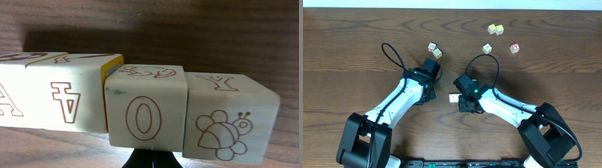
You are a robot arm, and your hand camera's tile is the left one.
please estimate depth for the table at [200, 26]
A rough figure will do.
about 7 cm
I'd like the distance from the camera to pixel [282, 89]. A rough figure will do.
about 8 cm
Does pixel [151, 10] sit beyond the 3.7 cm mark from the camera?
yes
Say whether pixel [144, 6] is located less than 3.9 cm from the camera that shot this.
no
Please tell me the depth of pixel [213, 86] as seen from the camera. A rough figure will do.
about 6 cm
